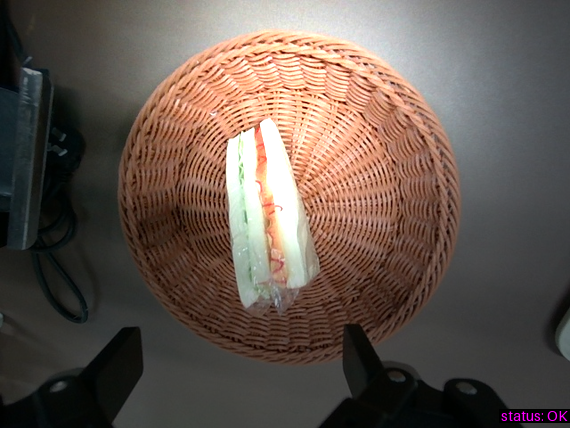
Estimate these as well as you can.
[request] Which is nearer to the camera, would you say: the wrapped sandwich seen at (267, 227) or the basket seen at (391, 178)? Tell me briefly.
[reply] The wrapped sandwich, it seems.
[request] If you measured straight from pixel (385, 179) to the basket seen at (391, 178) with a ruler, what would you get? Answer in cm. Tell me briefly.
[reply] 0.6 centimeters
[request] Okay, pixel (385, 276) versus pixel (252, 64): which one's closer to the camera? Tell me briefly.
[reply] Pixel (252, 64) is the nearer one.
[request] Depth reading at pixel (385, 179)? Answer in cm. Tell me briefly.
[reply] 31.6 centimeters from the camera.
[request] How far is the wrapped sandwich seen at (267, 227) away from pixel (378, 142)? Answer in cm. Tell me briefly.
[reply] Somewhere around 13.5 centimeters.
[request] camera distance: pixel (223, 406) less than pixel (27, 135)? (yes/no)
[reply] no
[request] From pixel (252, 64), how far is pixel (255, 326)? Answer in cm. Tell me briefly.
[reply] Around 24.9 centimeters, point to point.
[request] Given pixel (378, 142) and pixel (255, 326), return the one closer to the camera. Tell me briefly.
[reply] Pixel (378, 142) is in front.
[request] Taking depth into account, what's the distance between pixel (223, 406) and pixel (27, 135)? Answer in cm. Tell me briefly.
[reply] ~36.9 centimeters
